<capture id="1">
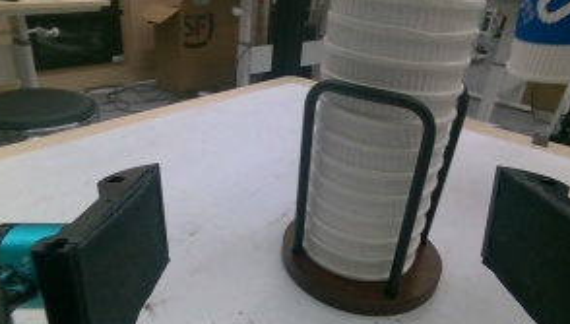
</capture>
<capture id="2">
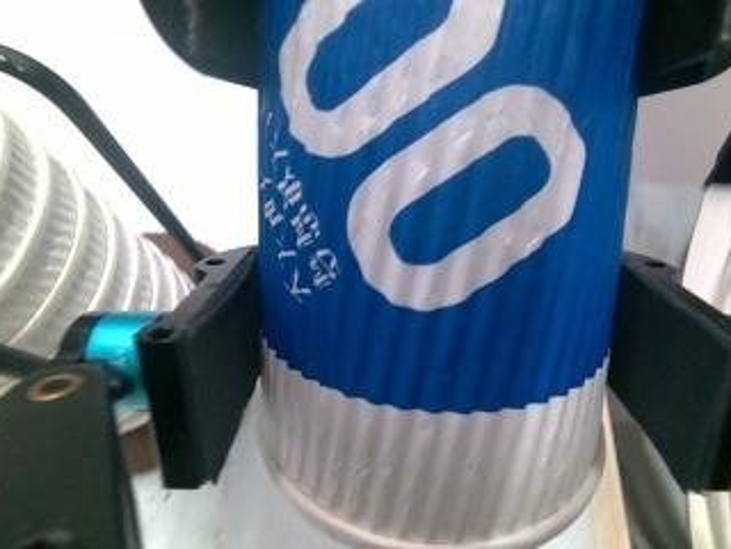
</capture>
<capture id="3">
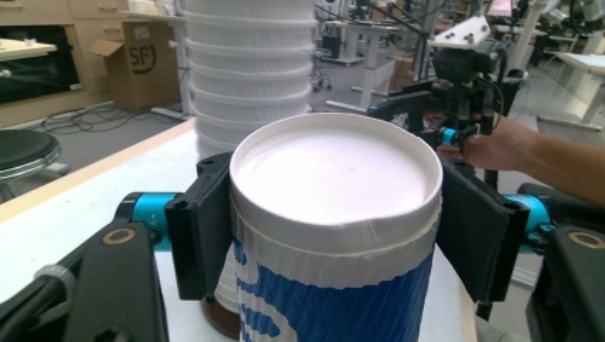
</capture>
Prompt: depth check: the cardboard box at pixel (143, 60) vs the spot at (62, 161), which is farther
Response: the cardboard box at pixel (143, 60)

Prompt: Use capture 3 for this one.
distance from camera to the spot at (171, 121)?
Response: 2.336 m

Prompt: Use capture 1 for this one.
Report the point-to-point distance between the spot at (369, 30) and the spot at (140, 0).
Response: 2.879 m

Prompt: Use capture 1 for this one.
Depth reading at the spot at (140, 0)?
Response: 2.737 m

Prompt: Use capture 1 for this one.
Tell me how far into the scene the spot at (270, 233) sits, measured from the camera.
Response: 0.309 m

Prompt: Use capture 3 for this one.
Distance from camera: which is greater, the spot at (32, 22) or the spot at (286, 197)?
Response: the spot at (32, 22)

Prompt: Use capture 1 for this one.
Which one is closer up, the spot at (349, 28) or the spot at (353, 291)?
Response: the spot at (349, 28)

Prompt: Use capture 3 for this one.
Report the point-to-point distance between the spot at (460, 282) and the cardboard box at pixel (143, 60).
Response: 2.590 m

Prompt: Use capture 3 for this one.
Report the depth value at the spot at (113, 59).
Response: 2.281 m

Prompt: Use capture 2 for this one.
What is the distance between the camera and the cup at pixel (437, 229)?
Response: 0.065 m

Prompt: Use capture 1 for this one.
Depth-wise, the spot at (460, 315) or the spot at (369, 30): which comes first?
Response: the spot at (369, 30)

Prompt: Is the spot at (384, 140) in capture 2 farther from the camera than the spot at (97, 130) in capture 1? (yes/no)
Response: no

